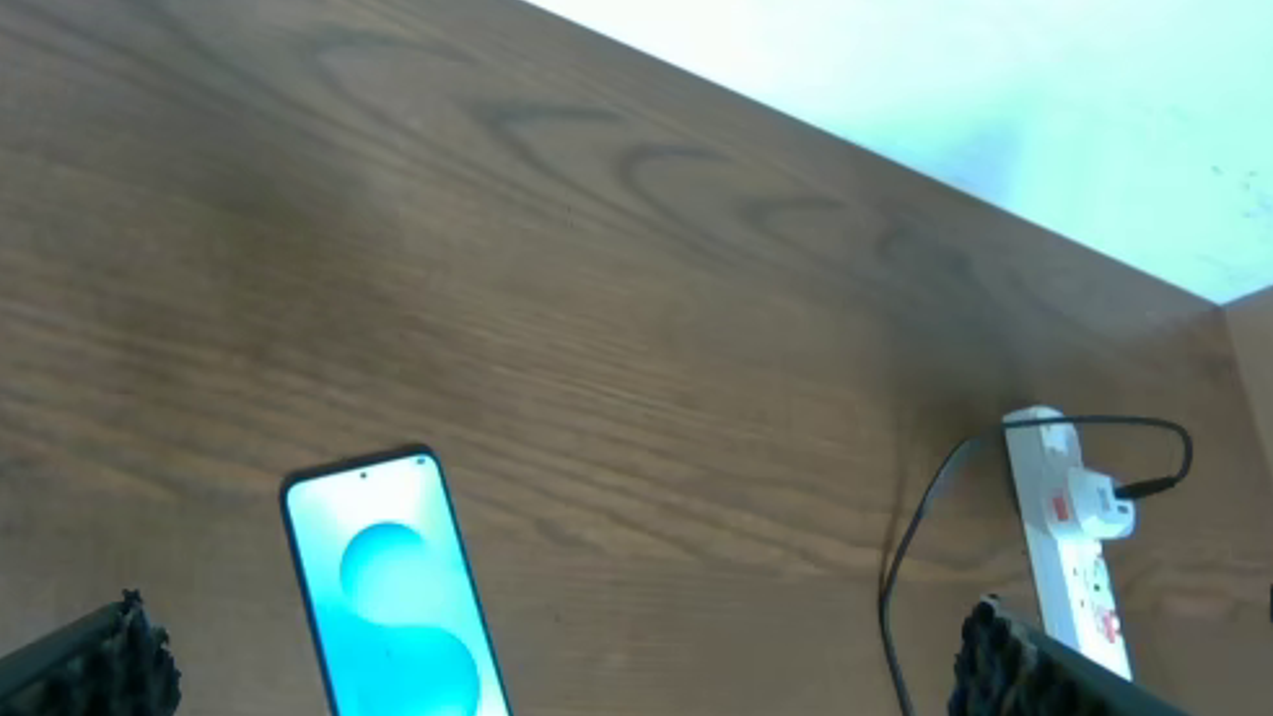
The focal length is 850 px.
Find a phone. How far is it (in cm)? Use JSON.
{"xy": [405, 657], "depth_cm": 36.7}
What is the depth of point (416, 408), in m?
0.419
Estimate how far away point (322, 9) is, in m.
0.472
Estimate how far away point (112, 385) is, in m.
0.355
